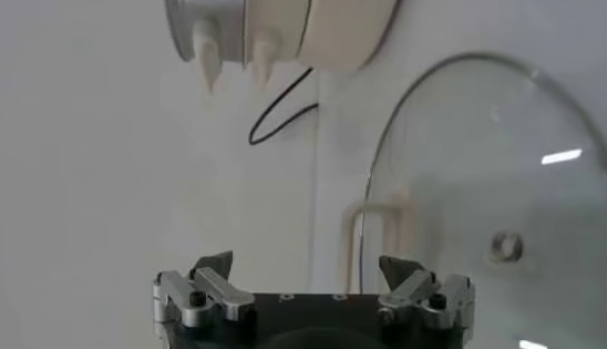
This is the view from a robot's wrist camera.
camera-to-spot at 54,293 distance	0.552 metres
direct distance the spot at 503,342–the spot at 538,178	0.106 metres
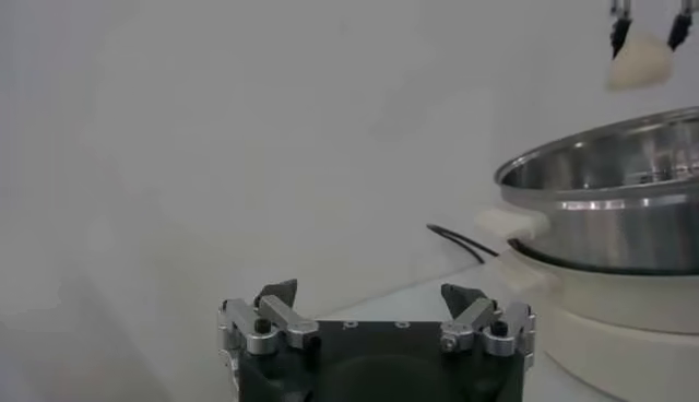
camera-to-spot at 60,40 distance	0.539 metres
direct distance the spot at 404,81–the spot at 258,274	0.424 metres
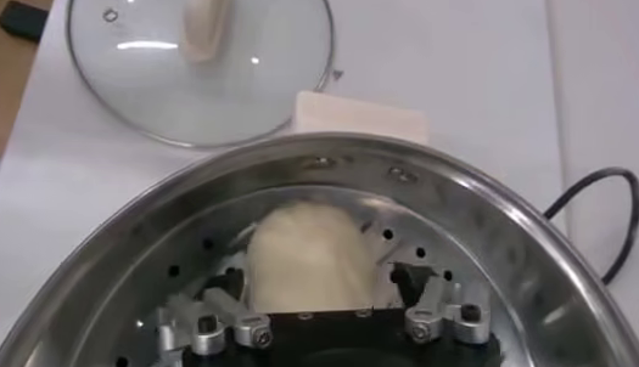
camera-to-spot at 396,331 distance	0.151 metres
direct distance the spot at 23,207–the spot at 565,88	0.584 metres
